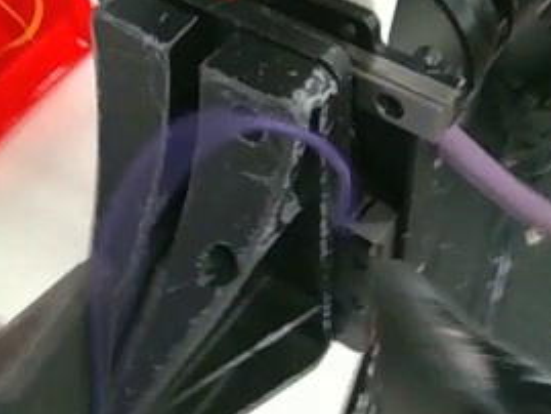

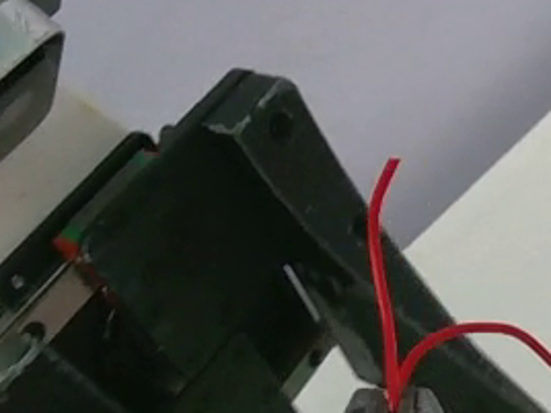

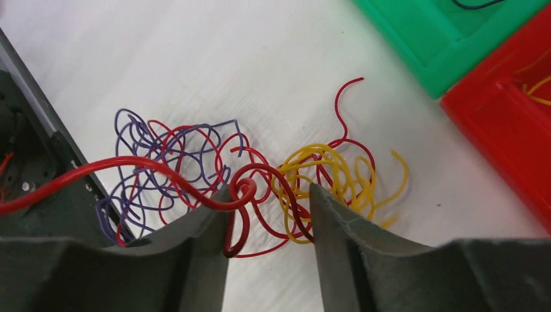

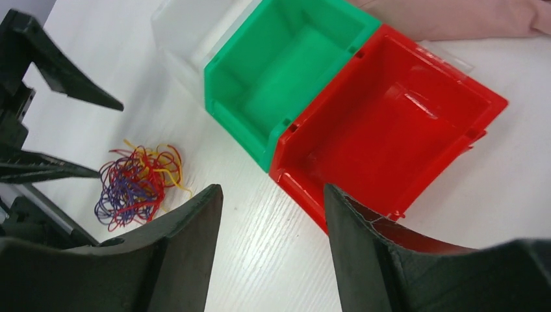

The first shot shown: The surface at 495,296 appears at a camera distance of 0.553 metres.
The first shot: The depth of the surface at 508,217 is 0.581 metres.
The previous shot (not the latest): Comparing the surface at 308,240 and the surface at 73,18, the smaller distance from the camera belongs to the surface at 308,240.
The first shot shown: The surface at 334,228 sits 0.192 metres from the camera.
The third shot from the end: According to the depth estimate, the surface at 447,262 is 0.697 metres from the camera.
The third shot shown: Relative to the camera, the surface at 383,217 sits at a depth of 0.169 metres.
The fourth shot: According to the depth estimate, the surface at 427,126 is 0.293 metres from the camera.
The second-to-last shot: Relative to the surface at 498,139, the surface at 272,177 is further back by 0.067 metres.
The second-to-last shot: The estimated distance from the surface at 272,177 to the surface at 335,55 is 0.098 metres.
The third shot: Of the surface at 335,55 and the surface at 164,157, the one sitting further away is the surface at 164,157.
